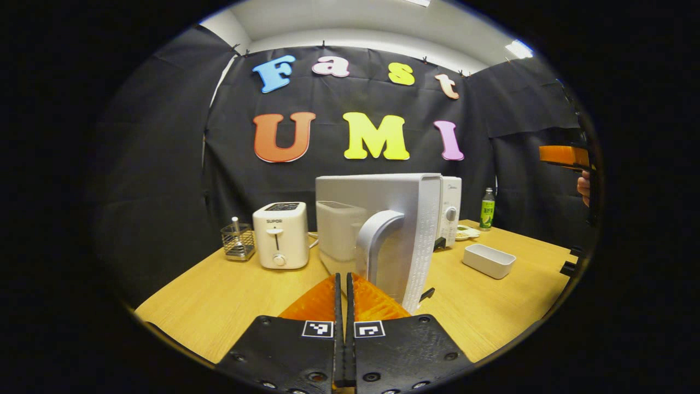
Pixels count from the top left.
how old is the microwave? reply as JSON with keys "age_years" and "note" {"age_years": null, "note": "Can't tell the microwave's age from a photo."}
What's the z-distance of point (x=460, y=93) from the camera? Approximately 0.891 m.
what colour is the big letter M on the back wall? The letter M is yellow.
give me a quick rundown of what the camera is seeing A fisheye view of a wooden table with several kitchen items on it, including a microwave with its door open, a toaster, a small wire basket, a shallow rectangular container and a bottle. Black cloth hangs behind the table with big colourful letters spelling "Fast UMI". The gripper's jaws, with square black-and-white markers on them, are at the bottom of the view.
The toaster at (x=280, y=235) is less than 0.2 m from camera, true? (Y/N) N.
